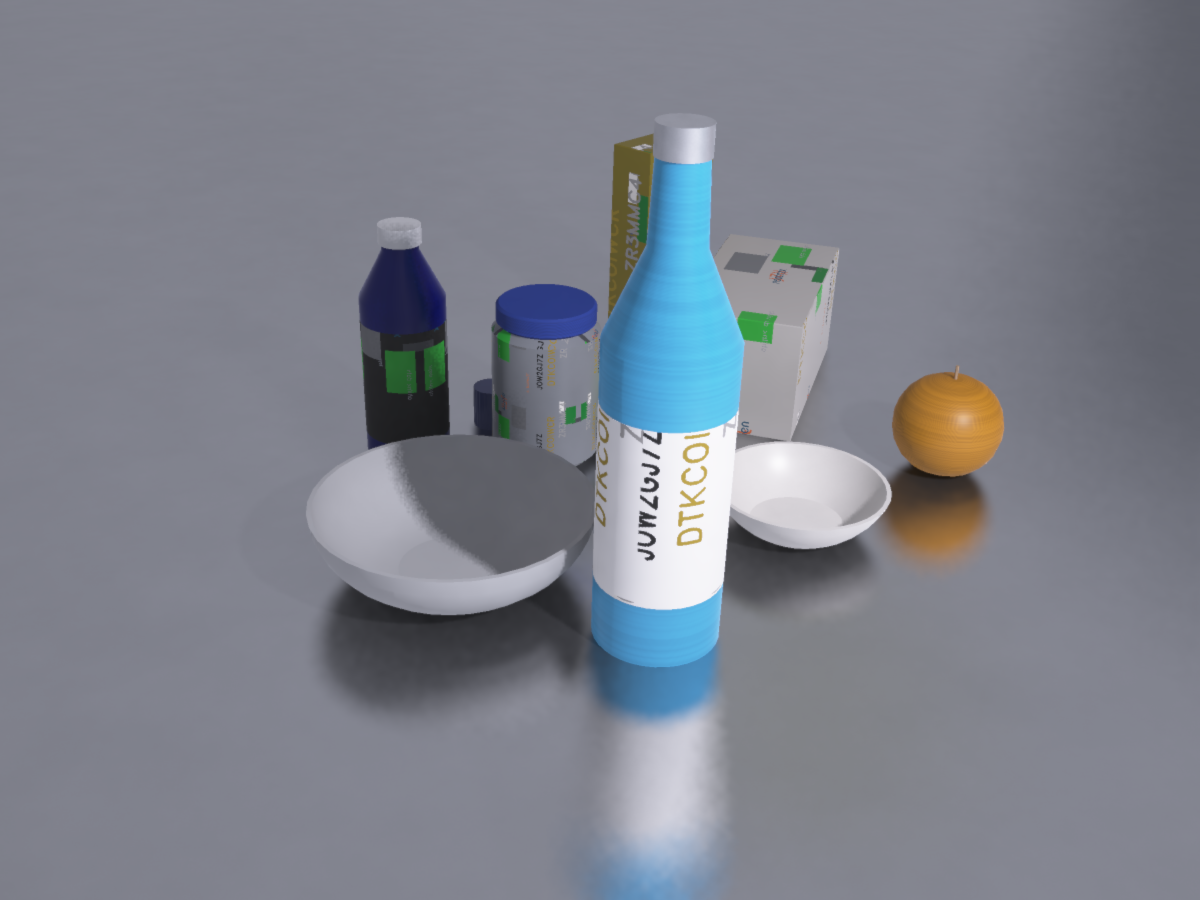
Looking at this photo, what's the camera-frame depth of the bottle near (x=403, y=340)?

Approx. 88.9 cm.

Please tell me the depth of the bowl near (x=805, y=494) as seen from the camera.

Approx. 90.1 cm.

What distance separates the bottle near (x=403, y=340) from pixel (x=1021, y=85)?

Approx. 157.6 cm.

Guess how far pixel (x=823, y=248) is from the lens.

Approx. 109.2 cm.

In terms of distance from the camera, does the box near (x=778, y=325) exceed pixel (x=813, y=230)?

No.

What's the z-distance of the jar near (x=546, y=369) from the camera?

Approx. 88.5 cm.

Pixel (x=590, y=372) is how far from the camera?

Approx. 90.5 cm.

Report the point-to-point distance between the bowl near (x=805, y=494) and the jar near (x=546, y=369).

Approx. 20.0 cm.

